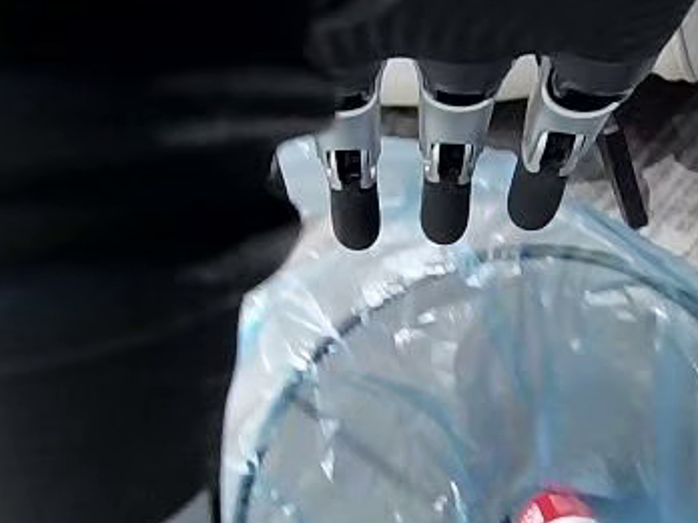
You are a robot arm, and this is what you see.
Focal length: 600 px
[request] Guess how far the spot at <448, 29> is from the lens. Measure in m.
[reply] Maybe 0.075 metres.
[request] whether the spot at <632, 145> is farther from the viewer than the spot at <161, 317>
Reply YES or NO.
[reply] YES
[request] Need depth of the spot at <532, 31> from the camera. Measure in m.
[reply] Around 0.076 metres.
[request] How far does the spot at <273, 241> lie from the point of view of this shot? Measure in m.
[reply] The depth is 0.059 metres.
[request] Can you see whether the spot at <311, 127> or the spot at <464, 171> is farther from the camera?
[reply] That's the spot at <464, 171>.
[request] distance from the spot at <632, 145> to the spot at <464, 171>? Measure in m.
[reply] It's about 0.506 metres.
